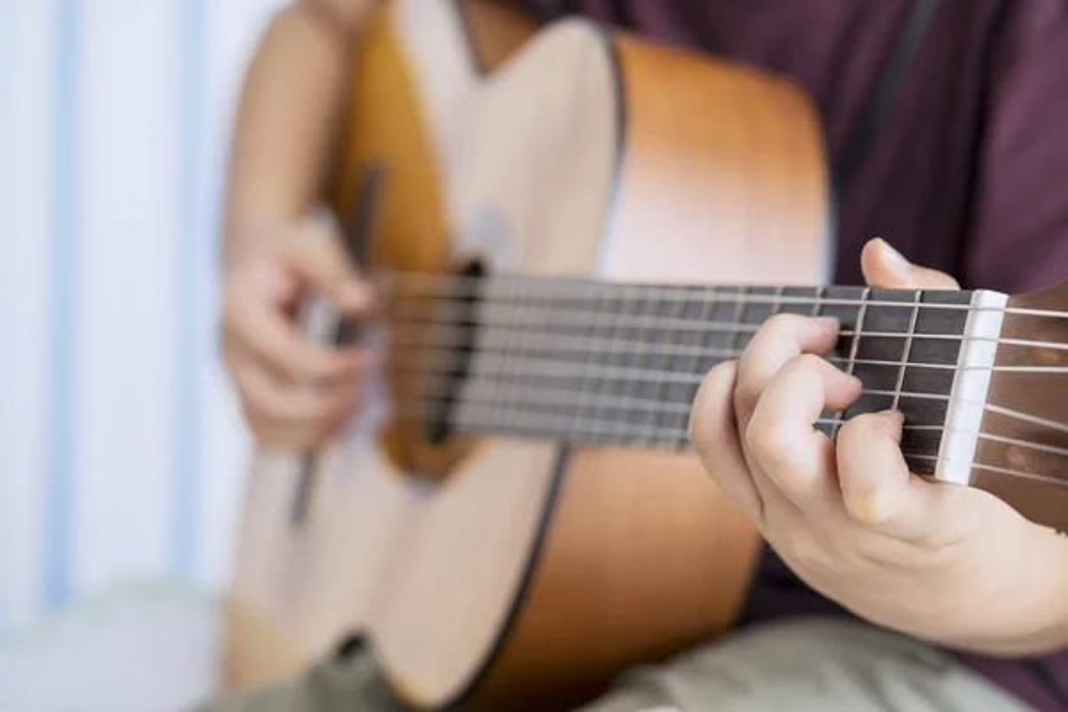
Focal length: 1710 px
What's the 3D distance the guitar neck located at <668, 356> to pixel <728, 549>?
A) 19 cm
B) 32 cm
C) 55 cm
D) 11 cm
A) 19 cm

Could you work out the distance between pixel <963, 586> and pixel <705, 303>?
A) 17 cm
B) 9 cm
C) 5 cm
D) 32 cm
A) 17 cm

Is the guitar neck located at <668, 356> at a shallower depth than pixel <953, 428>?
A) Yes
B) No
B) No

